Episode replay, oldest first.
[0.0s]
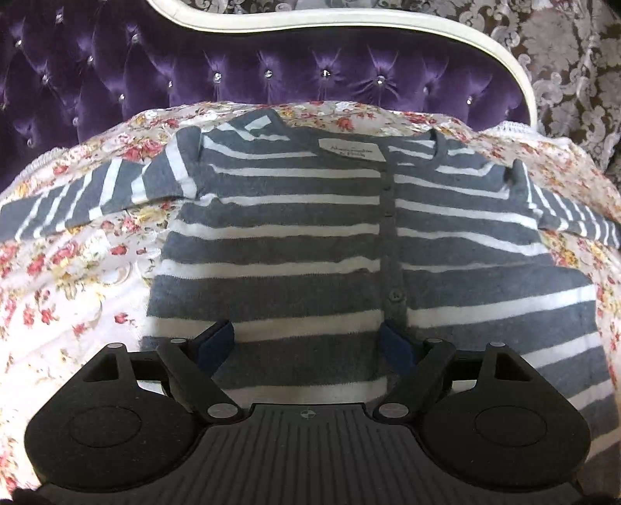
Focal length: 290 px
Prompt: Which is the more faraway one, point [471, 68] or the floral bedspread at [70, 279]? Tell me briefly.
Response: Point [471, 68].

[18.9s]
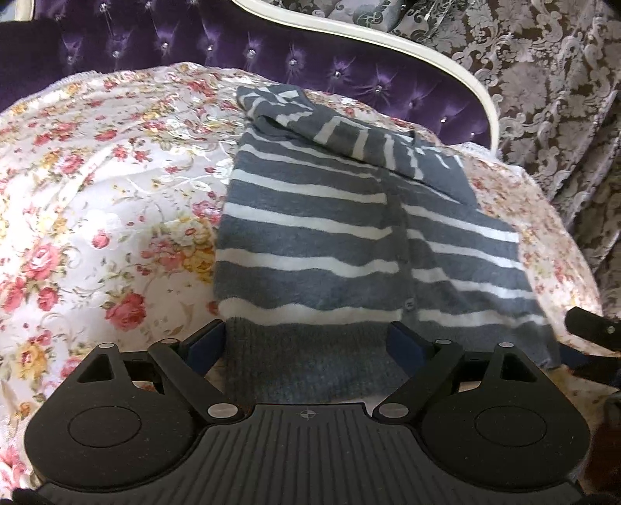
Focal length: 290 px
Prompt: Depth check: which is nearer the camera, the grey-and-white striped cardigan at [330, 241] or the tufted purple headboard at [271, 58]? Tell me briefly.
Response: The grey-and-white striped cardigan is closer.

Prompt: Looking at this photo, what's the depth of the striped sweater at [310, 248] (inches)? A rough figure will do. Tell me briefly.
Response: I'd say 8 in.

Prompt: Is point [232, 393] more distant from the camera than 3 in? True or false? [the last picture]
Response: True.

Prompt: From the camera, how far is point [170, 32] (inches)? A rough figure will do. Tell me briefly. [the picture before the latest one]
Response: 14 in, roughly.

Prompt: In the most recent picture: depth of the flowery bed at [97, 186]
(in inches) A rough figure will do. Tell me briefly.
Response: The depth is 6 in.

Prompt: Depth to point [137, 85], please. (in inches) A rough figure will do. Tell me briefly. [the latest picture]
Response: About 13 in.

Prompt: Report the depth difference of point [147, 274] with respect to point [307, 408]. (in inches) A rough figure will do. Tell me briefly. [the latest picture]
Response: Close to 3 in.

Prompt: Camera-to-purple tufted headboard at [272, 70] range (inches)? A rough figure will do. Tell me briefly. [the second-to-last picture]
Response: 16 in from the camera.

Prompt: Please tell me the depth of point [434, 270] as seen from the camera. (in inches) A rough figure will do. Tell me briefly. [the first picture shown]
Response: Approximately 7 in.

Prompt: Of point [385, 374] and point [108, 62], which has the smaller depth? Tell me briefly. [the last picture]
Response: I'd say point [385, 374].

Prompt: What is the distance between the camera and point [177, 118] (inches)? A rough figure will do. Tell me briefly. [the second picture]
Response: Depth: 10 in.

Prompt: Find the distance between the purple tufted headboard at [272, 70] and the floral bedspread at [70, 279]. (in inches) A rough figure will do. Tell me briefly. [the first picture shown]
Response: About 17 in.

